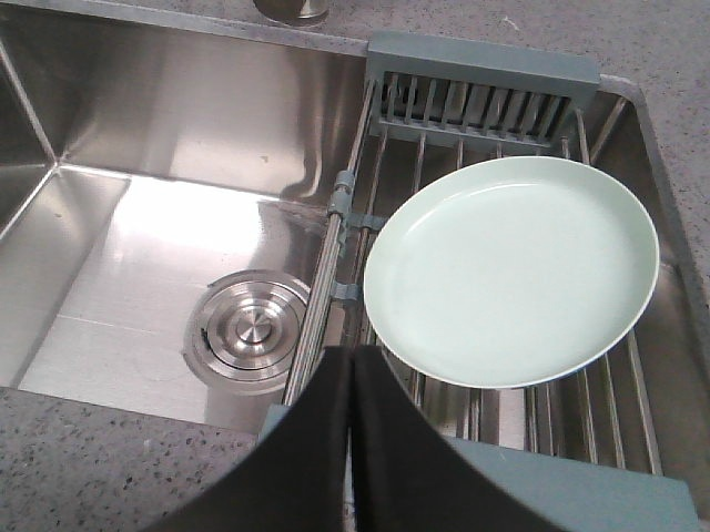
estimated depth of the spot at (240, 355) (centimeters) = 52.0
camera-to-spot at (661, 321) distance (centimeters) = 34.0
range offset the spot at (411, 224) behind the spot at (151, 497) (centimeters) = 18.7
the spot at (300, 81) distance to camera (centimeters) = 51.5
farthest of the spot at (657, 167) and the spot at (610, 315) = spot at (657, 167)
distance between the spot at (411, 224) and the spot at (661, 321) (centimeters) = 17.8
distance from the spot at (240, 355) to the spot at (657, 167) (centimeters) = 38.3
